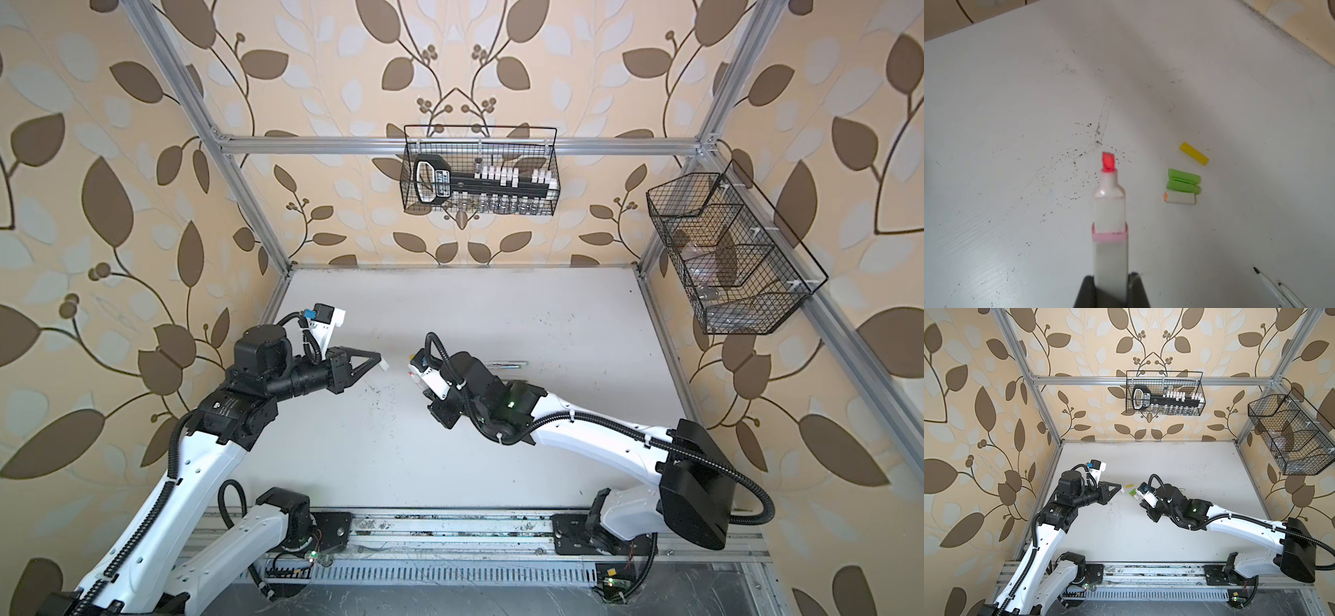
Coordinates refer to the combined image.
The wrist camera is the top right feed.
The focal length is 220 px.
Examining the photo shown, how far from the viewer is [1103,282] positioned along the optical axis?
81mm

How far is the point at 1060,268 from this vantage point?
0.246 m

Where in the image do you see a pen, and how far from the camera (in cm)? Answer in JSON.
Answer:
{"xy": [1109, 209], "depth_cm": 7.7}

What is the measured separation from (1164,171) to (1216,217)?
85 mm

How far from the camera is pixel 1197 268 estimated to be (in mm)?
264

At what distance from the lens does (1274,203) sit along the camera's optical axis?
31.1cm

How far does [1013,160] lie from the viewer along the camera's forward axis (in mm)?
299

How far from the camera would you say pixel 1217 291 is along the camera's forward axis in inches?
10.06

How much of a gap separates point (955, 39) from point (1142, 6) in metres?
0.372

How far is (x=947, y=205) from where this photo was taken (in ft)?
0.859

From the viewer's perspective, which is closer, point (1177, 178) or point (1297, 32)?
point (1177, 178)

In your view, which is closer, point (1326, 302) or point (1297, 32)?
point (1326, 302)

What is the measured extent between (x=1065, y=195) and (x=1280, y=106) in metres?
0.368

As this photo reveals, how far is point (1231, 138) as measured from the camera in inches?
13.84

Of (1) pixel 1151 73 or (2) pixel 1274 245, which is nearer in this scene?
(2) pixel 1274 245

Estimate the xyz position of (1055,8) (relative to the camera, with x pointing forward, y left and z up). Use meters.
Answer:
(0.456, 0.156, 0.282)

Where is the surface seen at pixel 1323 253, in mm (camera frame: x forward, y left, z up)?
(289, -233, -113)

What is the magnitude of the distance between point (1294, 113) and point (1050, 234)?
41.3 cm
